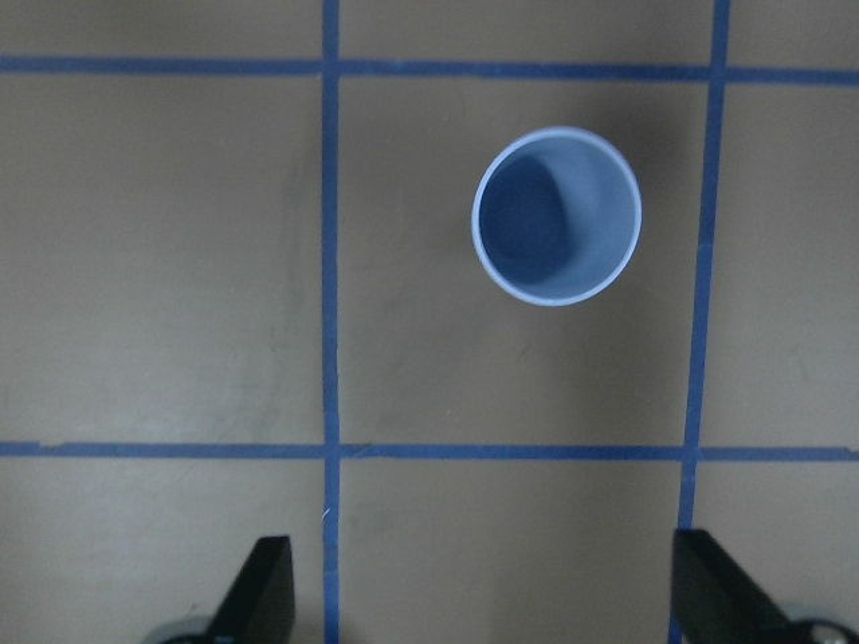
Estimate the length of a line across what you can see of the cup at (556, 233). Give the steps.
True size: about 8.1 cm
Edges: (556, 126), (556, 305)
Apparent size = 305 - 126 = 179 px
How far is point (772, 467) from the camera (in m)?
0.41
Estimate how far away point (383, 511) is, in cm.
41.6
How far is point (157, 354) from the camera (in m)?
0.40
